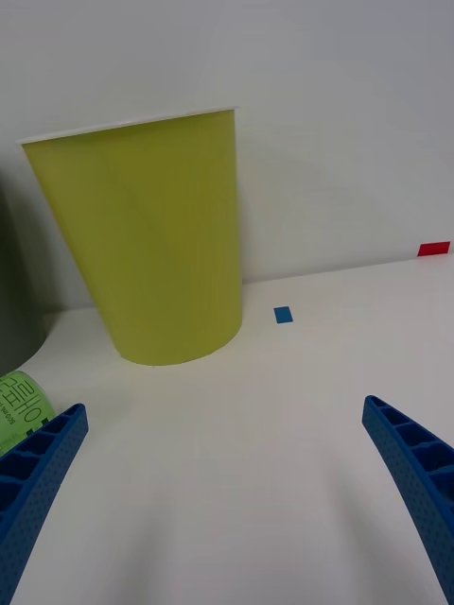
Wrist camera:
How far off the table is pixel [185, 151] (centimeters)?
About 20.4 cm.

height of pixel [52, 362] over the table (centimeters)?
About 0.0 cm.

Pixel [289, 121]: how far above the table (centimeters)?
About 20.6 cm.

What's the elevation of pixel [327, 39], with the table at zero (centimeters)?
About 28.2 cm.

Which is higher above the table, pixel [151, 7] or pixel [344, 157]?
Pixel [151, 7].

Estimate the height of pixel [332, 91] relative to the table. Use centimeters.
About 23.2 cm.

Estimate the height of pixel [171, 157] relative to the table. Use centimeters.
About 20.2 cm.

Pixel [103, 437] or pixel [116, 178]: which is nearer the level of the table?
Pixel [103, 437].

